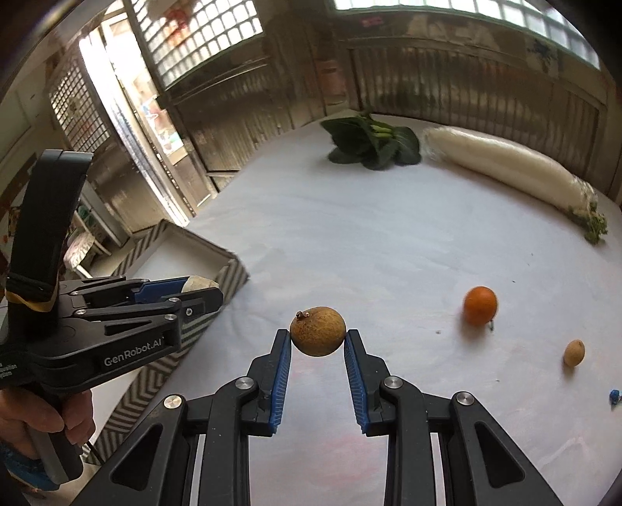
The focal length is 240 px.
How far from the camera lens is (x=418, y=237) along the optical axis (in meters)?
0.237

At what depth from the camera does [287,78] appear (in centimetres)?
48.1

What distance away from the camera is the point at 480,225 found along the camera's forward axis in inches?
8.88

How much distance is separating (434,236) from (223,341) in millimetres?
245

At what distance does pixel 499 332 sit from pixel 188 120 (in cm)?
120.1

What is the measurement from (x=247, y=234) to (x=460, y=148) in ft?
1.101

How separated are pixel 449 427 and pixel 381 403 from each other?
2.7 centimetres

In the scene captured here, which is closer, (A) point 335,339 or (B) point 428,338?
(A) point 335,339

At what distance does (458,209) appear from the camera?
0.814ft

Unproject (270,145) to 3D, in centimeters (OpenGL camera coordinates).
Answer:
(-10.0, 30.8, -49.9)

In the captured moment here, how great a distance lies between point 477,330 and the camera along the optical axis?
0.165 metres

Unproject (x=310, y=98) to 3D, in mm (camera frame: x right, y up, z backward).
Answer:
(-8, 473, -511)

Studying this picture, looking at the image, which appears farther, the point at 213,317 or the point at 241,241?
the point at 241,241

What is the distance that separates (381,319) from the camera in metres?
0.195

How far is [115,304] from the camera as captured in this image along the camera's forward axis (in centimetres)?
13.2

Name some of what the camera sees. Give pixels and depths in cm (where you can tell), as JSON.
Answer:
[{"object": "round brown fruit", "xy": [318, 331], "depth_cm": 11.1}, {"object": "small brown fruit", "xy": [574, 352]}]

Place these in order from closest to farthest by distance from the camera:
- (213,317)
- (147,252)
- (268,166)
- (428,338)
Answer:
(428,338)
(213,317)
(147,252)
(268,166)

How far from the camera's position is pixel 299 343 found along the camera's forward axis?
114 mm
